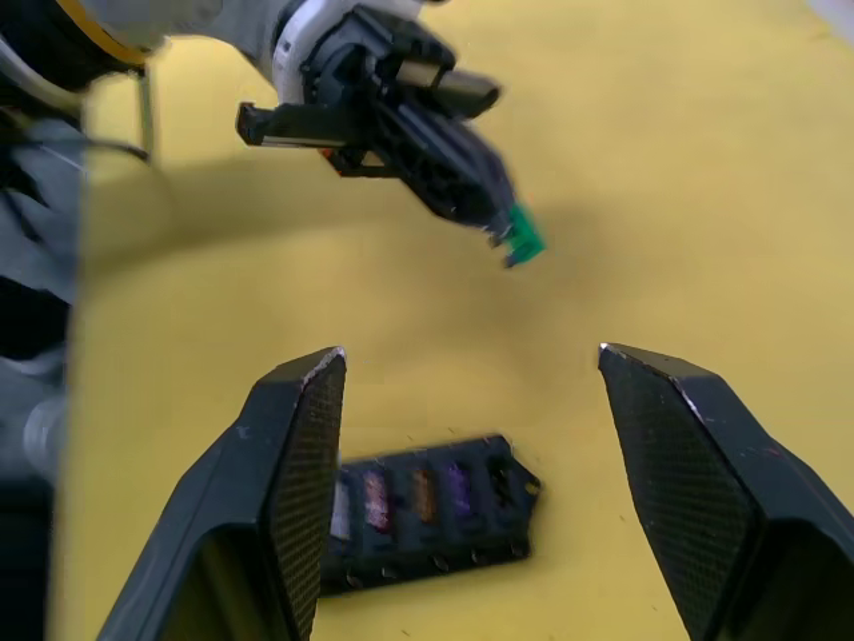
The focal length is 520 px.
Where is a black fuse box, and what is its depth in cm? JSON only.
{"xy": [446, 508], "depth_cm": 19.3}
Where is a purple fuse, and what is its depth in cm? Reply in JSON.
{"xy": [458, 474], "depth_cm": 20.0}
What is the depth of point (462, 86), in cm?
23.7
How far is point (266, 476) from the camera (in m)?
0.062
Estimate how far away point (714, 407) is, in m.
0.071
